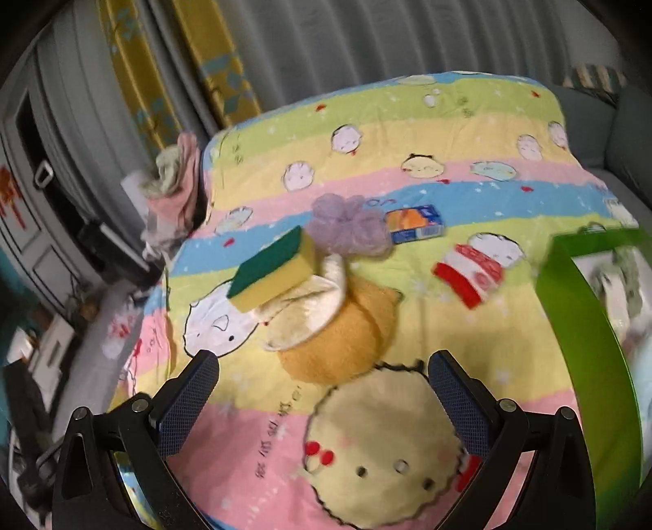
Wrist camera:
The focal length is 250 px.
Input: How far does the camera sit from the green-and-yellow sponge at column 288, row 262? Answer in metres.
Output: ~0.216 m
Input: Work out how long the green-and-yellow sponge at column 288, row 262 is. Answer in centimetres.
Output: ~10.1 cm
